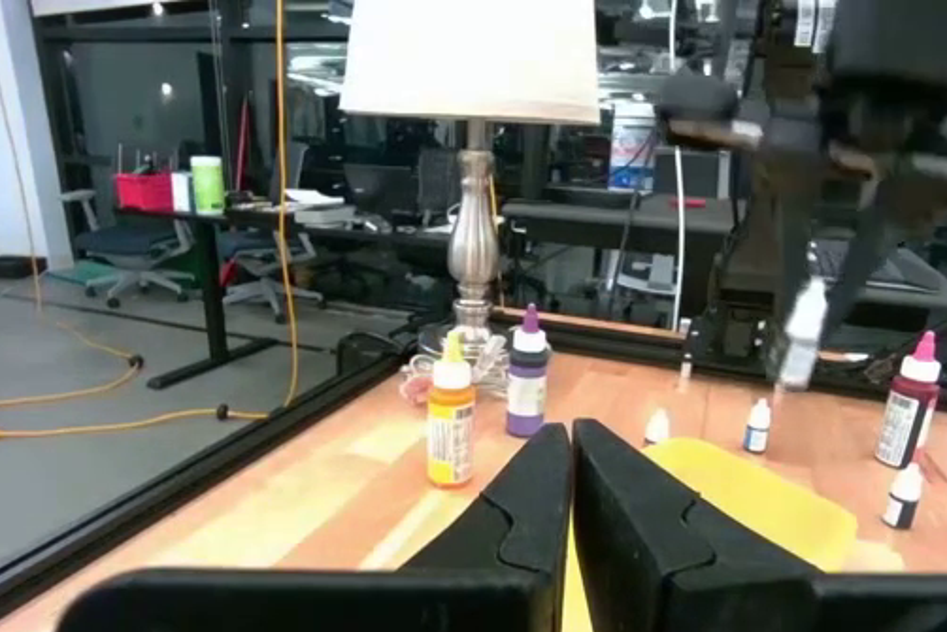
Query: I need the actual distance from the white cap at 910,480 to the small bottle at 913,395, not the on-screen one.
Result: 102 millimeters
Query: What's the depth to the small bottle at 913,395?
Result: 506 millimeters
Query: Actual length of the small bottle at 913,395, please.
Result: 118 millimeters
